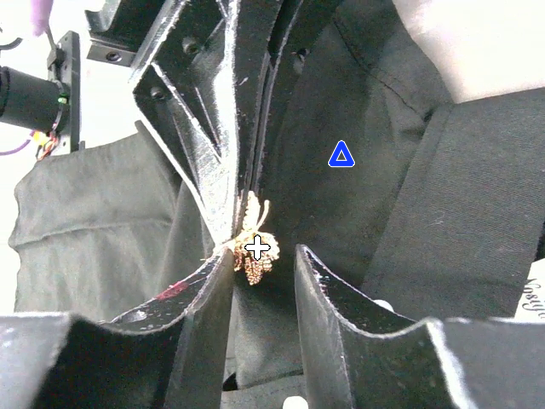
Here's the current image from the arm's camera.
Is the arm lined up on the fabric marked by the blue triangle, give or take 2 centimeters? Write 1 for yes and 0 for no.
0
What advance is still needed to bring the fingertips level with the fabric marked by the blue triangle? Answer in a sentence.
For the fingertips to be even with the fabric marked by the blue triangle, the arm must advance 5 centimeters.
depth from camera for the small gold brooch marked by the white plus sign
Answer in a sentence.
As far as I can tell, the small gold brooch marked by the white plus sign is 15 centimeters from the camera.
